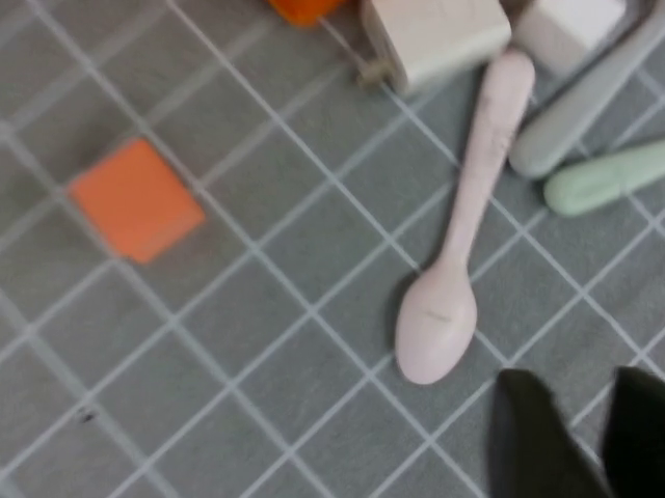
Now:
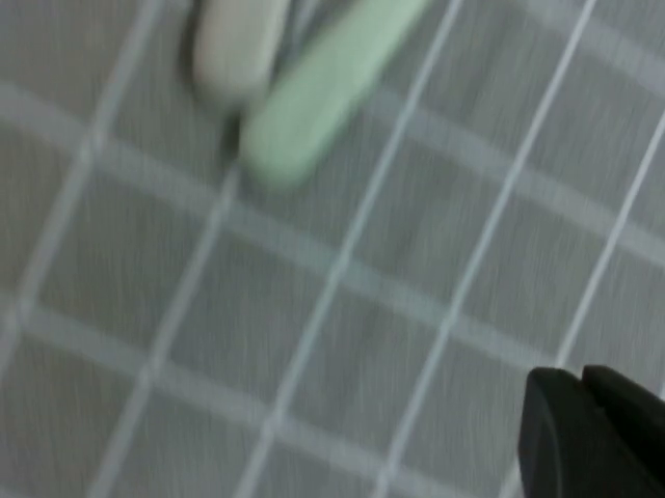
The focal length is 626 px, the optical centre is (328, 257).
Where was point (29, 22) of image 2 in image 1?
[449, 83]
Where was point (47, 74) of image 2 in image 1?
[447, 115]
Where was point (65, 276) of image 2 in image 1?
[408, 232]
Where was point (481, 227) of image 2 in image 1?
out of view
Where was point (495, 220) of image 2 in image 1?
out of view
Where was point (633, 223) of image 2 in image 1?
out of view
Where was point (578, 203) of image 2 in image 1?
out of view
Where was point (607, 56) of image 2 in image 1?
out of view
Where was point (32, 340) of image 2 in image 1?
[374, 261]
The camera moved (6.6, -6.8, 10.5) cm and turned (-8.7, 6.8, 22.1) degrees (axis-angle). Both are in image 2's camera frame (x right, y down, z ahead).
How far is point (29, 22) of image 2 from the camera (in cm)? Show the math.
Match in image 1: (449, 83)
Lens distortion: small
With the camera's turn undone = (449, 83) rotated by (8.7, -6.8, -22.1) degrees = (284, -41)
Shift in x = 284 - 29 = 255 px
Pixels from centre = 284 - 328 = -44 px
Depth = (focal length × move right - pixels from centre × move ahead) / shift = (626 × 6.6 - (-44) × 10.5) / 255 = (4131.6 - (-462)) / 255 = 4593.6 / 255 = 18.0 cm
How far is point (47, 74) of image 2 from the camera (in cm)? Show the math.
Match in image 1: (447, 115)
Lens distortion: small
With the camera's turn undone = (447, 115) rotated by (8.7, -6.8, -22.1) degrees = (294, -7)
Shift in x = 294 - 47 = 247 px
Pixels from centre = 294 - 328 = -34 px
Depth = (focal length × move right - pixels from centre × move ahead) / shift = (626 × 6.6 - (-34) × 10.5) / 247 = (4131.6 - (-357)) / 247 = 4488.6 / 247 = 18.2 cm
